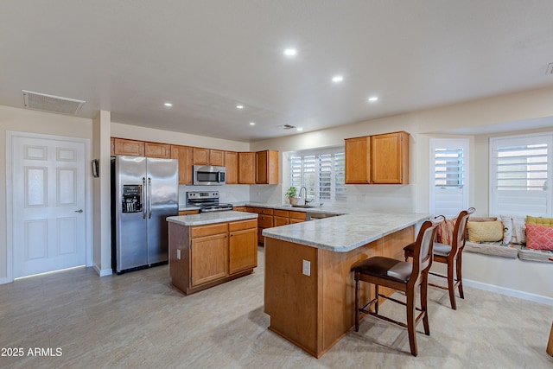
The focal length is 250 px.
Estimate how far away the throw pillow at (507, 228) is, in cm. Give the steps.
Endpoints: (506, 216), (509, 244)
Actual size ≈ 38.4 cm
Apparent size = √((509 - 506)² + (244 - 216)²) = 28 px
Depth = focal length × actual size / apparent size = 250 × 38.4 / 28 = 342.9 cm
